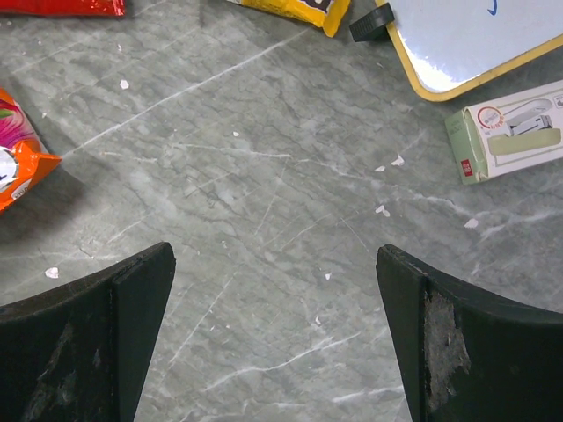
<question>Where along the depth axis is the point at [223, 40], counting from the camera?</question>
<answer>27.6 cm</answer>
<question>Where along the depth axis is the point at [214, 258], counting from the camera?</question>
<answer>27.2 cm</answer>
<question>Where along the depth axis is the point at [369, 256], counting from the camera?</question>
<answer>27.4 cm</answer>
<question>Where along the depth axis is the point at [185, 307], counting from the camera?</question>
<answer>27.1 cm</answer>
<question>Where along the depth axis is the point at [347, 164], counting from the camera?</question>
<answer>27.5 cm</answer>
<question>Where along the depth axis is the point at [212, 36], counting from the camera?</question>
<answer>27.6 cm</answer>
